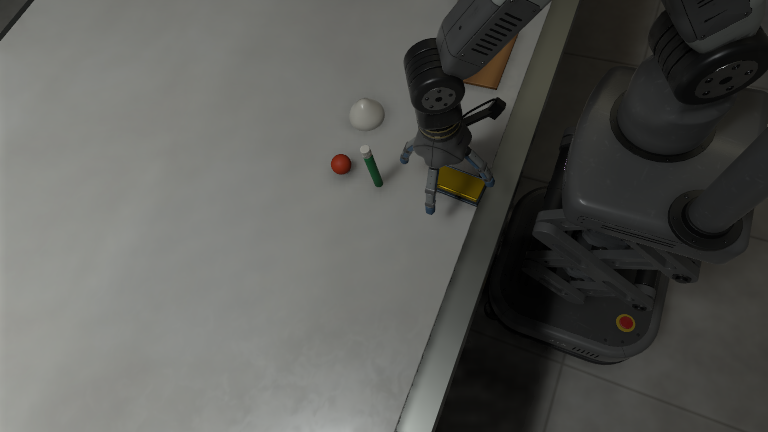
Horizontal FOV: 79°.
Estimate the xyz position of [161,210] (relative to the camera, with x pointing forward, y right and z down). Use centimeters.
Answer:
(91.3, -43.3, -1.1)

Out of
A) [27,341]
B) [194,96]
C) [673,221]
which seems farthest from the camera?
[194,96]

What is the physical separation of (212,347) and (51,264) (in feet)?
1.309

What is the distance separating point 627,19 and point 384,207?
66.81 inches

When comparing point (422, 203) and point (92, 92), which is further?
point (92, 92)

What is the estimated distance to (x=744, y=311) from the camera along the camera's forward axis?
1.438m

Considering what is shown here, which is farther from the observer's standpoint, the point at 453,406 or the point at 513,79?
the point at 453,406

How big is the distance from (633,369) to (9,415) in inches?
60.61

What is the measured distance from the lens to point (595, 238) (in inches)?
39.93

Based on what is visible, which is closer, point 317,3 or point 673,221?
point 673,221

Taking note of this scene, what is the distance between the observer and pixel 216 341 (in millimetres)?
787

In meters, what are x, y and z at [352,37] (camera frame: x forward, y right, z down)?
(1.004, -0.067, -0.382)

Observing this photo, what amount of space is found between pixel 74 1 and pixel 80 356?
3.101 ft

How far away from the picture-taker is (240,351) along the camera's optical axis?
0.773m

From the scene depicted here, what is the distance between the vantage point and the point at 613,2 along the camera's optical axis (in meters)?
1.986

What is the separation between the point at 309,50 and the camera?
3.316 ft

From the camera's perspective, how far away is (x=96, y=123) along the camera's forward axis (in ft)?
3.402

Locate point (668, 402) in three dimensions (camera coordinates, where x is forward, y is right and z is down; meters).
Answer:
(1.379, 0.837, 0.549)

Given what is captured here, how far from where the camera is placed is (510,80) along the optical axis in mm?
889

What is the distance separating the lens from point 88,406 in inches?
30.76

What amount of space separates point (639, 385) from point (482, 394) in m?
0.466

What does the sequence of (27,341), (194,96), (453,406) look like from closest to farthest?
(27,341) < (194,96) < (453,406)

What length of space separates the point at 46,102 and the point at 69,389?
0.680 m
